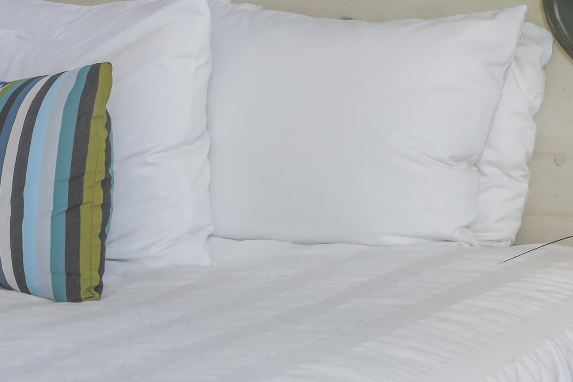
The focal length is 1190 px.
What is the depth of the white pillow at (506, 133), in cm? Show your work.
Edges: (530, 22), (491, 244)
Real size ≈ 35.7 cm
Apparent size = √((530 − 491)² + (244 − 22)²) = 225 px
Distance from the camera = focal length × real size / apparent size = 1190 × 35.7 / 225 = 188.8 cm
